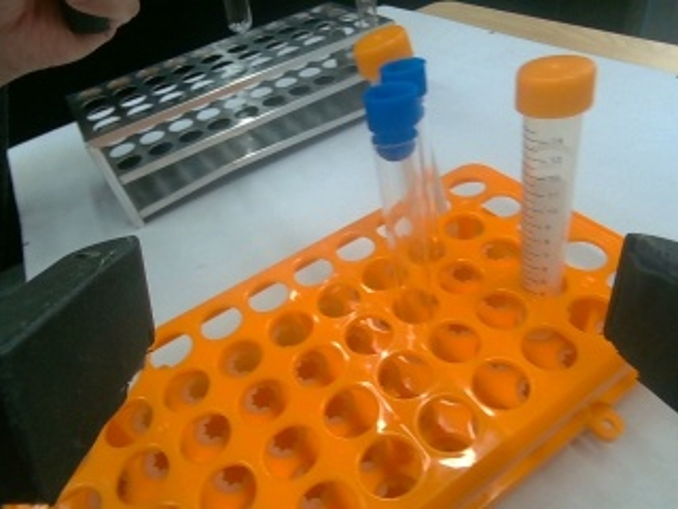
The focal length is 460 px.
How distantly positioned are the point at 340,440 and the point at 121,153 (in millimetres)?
282

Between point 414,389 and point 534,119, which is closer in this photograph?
point 534,119

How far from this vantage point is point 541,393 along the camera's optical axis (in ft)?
0.476

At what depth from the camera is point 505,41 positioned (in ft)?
1.550

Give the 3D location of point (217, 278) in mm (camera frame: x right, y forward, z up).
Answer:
(-75, 285, -15)

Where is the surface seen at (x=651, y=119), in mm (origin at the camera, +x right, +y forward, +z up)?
(224, 324, 96)

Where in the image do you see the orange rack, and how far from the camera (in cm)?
(373, 391), 15.6 cm

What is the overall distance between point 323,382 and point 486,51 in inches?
16.26

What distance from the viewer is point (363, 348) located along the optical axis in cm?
17.7

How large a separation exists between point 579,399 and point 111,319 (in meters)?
0.138

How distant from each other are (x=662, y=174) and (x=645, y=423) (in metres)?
0.174

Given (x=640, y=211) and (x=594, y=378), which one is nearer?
(x=594, y=378)

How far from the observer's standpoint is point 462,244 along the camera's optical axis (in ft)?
0.653

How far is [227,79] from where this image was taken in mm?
328

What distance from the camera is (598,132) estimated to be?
0.325 metres

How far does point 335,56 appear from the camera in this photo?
37.5 cm

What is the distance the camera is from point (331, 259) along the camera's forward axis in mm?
208

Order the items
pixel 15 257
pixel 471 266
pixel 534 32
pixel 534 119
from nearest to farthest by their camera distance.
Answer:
pixel 534 119, pixel 471 266, pixel 534 32, pixel 15 257
